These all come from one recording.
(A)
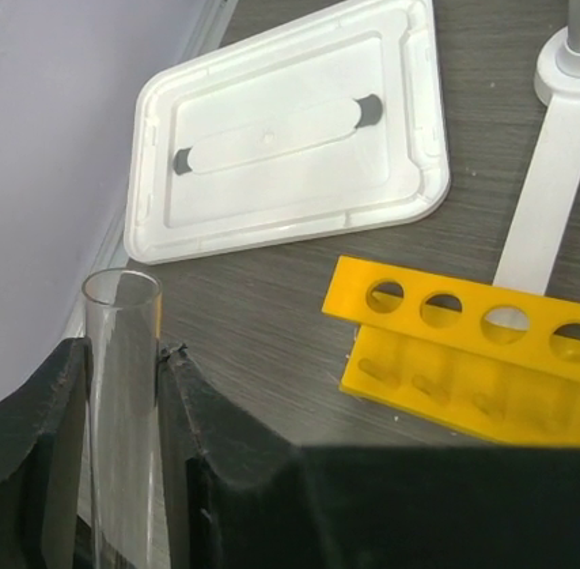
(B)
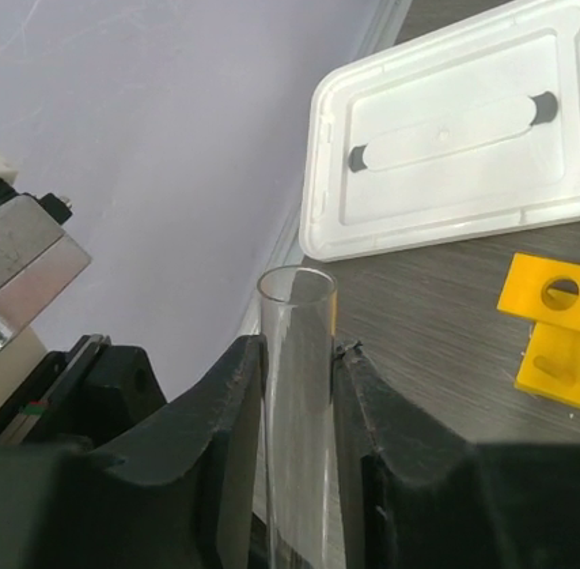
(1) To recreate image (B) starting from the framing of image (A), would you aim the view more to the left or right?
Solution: left
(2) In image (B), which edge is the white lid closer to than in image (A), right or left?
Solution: right
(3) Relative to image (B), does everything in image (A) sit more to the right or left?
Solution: left
